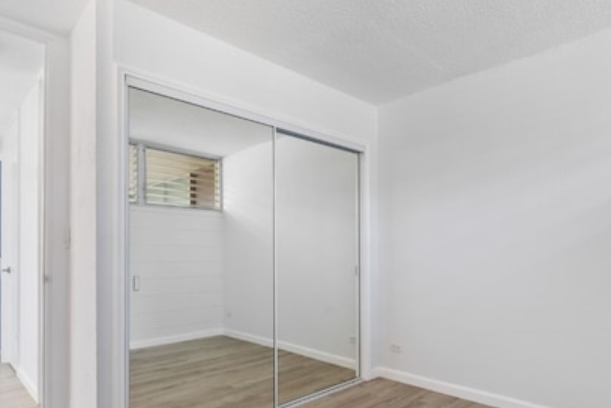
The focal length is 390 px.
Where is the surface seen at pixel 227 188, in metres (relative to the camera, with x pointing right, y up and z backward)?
(-0.67, 0.12, -3.79)

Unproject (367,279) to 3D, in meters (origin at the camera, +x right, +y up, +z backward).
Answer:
(0.61, -0.73, -3.64)

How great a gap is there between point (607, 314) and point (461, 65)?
2071 millimetres

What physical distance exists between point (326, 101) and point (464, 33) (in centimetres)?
128

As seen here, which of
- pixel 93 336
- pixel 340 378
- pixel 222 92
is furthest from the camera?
pixel 340 378

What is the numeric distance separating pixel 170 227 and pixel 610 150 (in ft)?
10.3

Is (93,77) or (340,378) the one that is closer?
(93,77)

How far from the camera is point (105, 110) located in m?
2.40

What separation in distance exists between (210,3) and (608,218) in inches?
109

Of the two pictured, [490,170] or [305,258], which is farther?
[305,258]

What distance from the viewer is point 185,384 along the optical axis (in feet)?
10.5

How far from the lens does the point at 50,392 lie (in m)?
2.69

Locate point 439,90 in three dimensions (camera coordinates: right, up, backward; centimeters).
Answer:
(118, 96, -336)

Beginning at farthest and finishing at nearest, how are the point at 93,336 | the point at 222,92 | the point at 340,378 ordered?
the point at 340,378 > the point at 222,92 > the point at 93,336

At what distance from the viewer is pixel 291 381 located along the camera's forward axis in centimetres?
340

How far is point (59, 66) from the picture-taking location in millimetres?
2963

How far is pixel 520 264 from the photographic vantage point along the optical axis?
2.67m

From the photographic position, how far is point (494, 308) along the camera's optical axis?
2785 millimetres

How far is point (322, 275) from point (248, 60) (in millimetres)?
2015

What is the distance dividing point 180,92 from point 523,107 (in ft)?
7.74

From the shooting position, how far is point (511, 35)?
100 inches

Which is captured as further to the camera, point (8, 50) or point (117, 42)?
point (8, 50)

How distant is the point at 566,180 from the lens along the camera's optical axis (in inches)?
98.0
